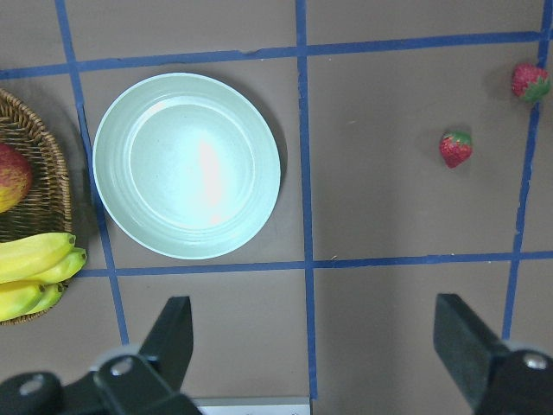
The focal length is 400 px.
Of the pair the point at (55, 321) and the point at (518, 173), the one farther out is the point at (55, 321).
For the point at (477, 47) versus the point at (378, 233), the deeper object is the point at (378, 233).
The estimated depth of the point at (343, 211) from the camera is forty-six centimetres.
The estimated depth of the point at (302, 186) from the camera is forty-five centimetres.
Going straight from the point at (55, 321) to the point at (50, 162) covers twenty-one centimetres.
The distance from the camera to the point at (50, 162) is forty-four centimetres.
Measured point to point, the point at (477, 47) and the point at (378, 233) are twenty-two centimetres apart.
